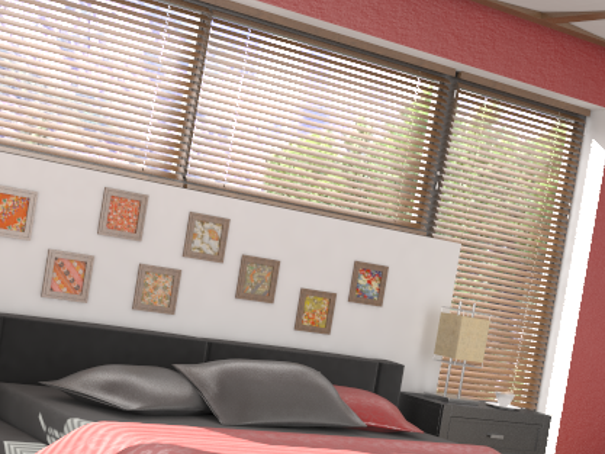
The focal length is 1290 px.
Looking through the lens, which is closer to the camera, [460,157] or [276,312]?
[276,312]

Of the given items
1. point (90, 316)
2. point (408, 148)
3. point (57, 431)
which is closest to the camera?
point (57, 431)

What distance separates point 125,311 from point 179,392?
778mm

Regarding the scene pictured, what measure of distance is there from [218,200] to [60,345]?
1010mm

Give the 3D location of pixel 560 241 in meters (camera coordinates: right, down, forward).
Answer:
(1.47, 0.08, 7.27)

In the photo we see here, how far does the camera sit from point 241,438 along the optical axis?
14.2ft

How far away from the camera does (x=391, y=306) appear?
6.30 m

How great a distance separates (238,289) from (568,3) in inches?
79.1

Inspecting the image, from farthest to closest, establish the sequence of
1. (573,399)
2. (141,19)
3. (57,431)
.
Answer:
(573,399), (141,19), (57,431)

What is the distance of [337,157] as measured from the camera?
6.43 meters

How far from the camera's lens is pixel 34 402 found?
4.69 meters

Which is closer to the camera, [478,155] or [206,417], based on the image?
[206,417]

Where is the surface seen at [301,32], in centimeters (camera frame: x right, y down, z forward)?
(0, -93, 630)

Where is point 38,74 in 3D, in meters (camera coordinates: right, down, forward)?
(-1.11, -0.64, 5.58)

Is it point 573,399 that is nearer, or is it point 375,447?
point 375,447

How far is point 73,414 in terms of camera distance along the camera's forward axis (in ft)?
14.7

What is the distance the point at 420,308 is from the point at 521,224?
1087mm

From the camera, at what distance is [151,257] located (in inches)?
221

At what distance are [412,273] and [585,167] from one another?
1508mm

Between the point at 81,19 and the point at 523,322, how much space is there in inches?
117

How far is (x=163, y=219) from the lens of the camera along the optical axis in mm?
5628

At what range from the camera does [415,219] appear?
6.69 meters

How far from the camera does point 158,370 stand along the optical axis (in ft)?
16.5
